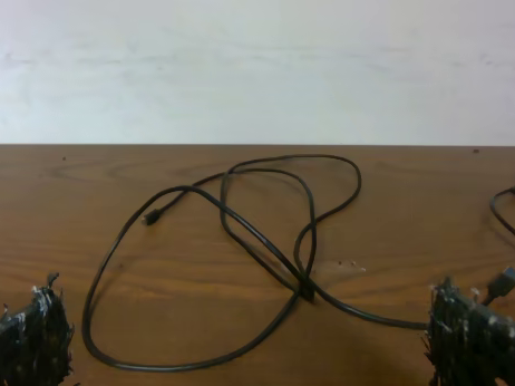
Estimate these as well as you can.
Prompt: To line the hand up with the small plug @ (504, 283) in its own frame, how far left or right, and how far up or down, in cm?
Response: The gripper should go 22.6 centimetres to the right and 12.4 centimetres down.

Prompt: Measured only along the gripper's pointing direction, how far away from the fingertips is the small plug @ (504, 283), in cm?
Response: 18.1 centimetres more.

